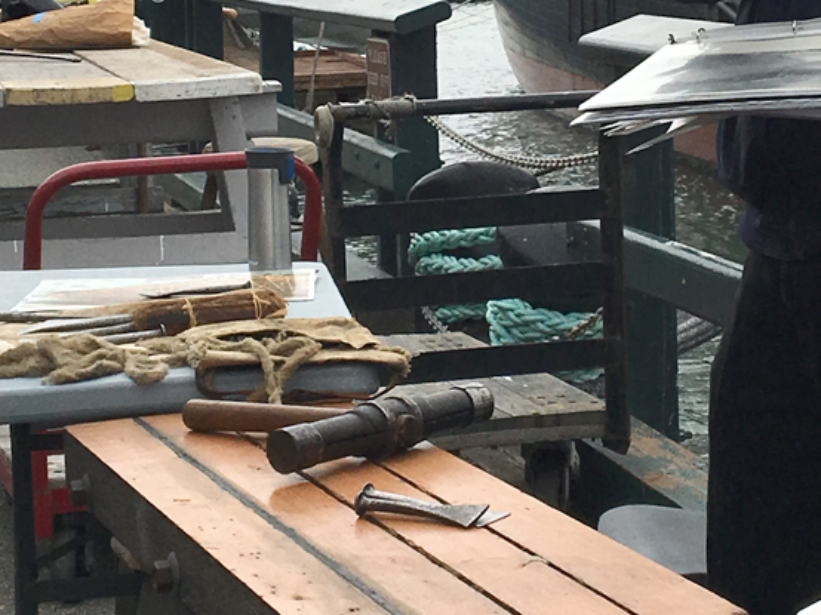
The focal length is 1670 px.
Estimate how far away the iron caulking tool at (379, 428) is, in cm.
203.5
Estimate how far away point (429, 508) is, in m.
1.84
